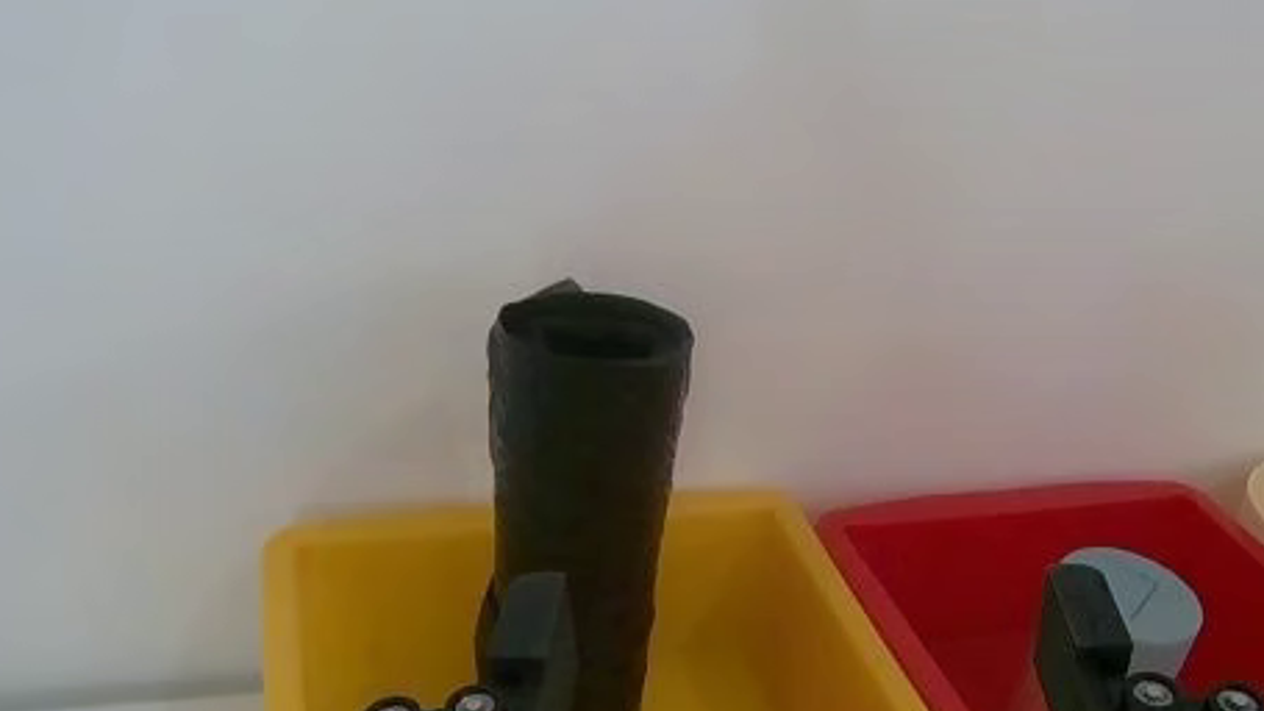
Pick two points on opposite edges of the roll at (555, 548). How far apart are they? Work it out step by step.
Physical size ≈ 4.6 cm
Endpoints: (496, 540), (656, 563)
Apparent size = sqrt((656 - 496)^2 + (563 - 540)^2) = 162 px
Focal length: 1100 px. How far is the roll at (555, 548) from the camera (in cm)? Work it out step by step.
Distance = focal length * physical size / apparent size = 1100 * 4.6 / 162 = 31.2 cm
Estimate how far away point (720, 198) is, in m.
0.355
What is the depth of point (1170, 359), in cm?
44.1
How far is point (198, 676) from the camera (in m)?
0.403
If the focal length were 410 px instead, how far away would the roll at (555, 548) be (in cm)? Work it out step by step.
Distance = focal length * physical size / apparent size = 410 * 4.6 / 162 = 11.6 cm
